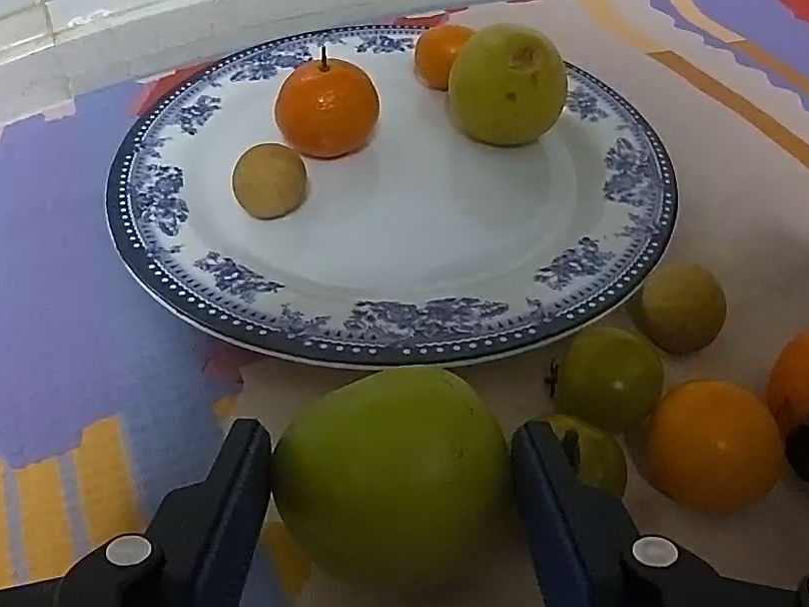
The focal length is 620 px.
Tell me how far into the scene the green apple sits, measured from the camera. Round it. Somewhere near 22 cm.
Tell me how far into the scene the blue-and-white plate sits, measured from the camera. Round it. Somewhere near 19 cm.
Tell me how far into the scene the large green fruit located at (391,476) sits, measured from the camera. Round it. Somewhere near 10 cm.
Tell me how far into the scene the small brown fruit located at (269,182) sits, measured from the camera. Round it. Somewhere near 21 cm.
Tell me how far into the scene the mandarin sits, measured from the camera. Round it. Somewhere near 23 cm.
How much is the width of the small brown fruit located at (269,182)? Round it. roughly 3 cm
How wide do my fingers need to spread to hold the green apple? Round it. 5 cm, roughly.
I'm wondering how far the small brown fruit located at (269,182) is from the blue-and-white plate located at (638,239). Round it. 13 cm or so.
